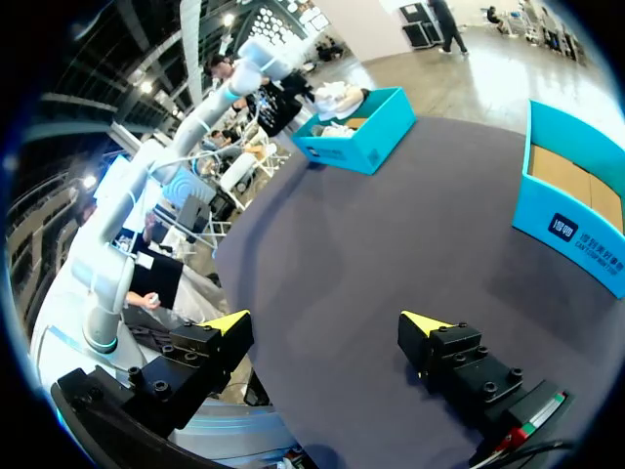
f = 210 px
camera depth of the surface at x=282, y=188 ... 33.6 inches
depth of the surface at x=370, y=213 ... 20.2 inches
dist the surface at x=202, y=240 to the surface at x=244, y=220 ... 81.6 inches
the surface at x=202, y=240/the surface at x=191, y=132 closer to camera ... The surface at x=191, y=132
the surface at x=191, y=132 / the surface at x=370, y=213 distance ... 25.8 inches
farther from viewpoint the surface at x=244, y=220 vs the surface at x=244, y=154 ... The surface at x=244, y=154
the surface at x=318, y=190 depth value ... 27.2 inches
